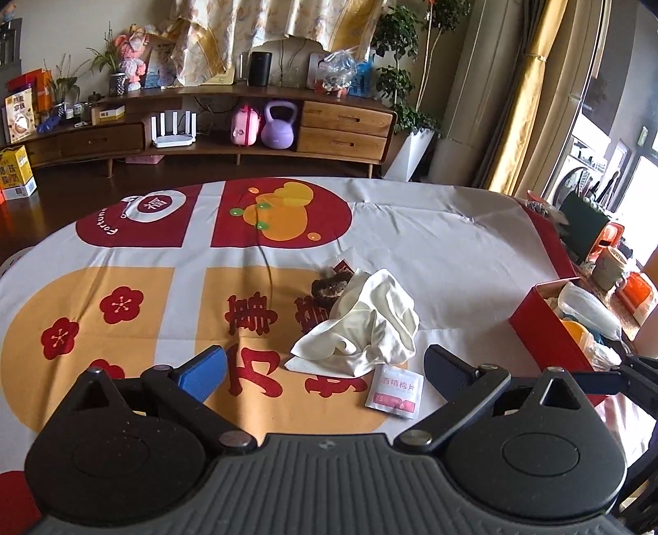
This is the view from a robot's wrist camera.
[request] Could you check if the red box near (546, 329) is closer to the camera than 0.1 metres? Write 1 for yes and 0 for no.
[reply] 0
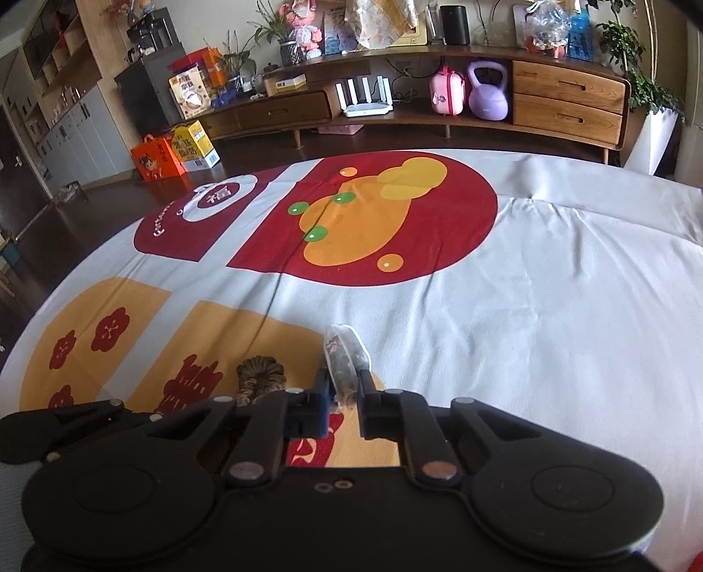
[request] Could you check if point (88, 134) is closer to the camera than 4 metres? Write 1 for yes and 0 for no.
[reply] 1
